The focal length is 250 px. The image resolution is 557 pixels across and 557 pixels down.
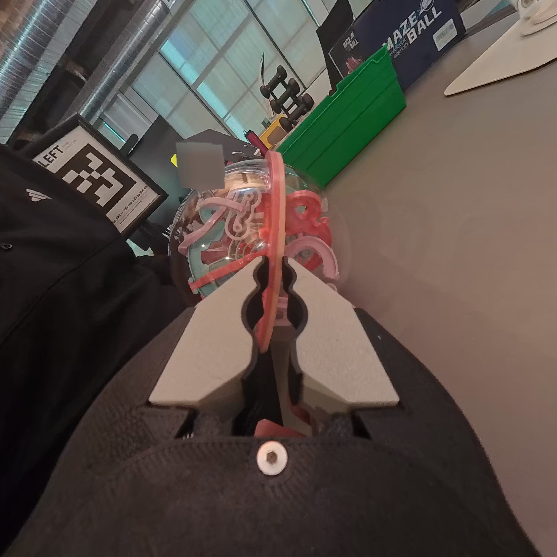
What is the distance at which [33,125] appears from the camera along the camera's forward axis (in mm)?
3762

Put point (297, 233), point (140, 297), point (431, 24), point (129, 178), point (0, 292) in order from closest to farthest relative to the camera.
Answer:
point (297, 233) → point (0, 292) → point (140, 297) → point (431, 24) → point (129, 178)

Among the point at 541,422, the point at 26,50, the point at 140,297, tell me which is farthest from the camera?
the point at 26,50

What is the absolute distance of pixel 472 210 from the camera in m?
0.20

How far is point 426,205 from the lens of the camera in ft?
0.81

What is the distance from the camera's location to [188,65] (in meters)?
4.39

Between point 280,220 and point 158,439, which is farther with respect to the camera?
point 280,220

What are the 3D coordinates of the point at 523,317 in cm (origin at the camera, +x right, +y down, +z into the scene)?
(12.6, 2.0, 13.2)

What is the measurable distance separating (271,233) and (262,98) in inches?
221.75

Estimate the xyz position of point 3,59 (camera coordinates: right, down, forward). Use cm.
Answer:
(-259.4, -206.0, 239.1)

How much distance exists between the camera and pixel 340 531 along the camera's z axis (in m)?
0.04

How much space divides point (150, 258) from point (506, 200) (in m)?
0.46

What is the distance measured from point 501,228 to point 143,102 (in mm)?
5815

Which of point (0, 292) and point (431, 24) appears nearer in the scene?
point (0, 292)

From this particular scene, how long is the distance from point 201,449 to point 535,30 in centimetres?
52.4

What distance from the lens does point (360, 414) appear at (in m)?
0.06

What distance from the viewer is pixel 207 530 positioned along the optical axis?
4.0 centimetres

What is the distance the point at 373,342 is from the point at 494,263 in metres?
0.14

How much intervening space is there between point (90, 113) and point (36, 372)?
16.883 feet

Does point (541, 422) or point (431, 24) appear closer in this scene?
point (541, 422)

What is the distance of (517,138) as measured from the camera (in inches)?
8.72

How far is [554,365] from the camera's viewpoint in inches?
4.40

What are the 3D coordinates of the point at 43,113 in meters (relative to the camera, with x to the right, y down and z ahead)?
(-3.497, -2.453, 3.768)
